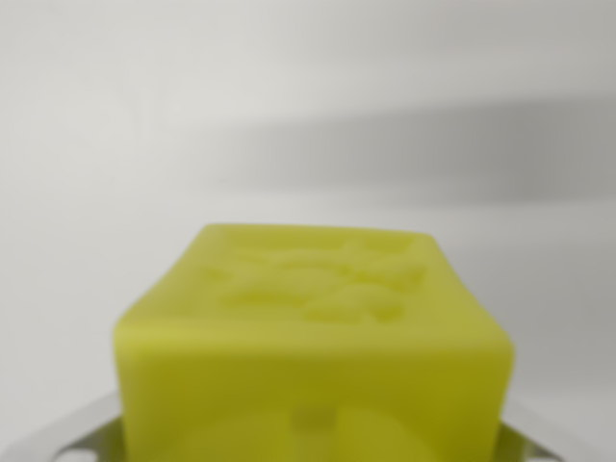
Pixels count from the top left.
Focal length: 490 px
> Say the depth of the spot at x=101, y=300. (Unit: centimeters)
That's 34 cm.
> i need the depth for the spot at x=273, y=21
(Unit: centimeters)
Somewhere near 29 cm.
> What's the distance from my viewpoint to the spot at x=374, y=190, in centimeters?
Maybe 32 cm.
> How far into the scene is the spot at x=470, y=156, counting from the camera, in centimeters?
Around 31 cm.
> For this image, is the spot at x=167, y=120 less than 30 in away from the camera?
Yep.
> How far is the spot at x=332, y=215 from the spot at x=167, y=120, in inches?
Around 5 in.
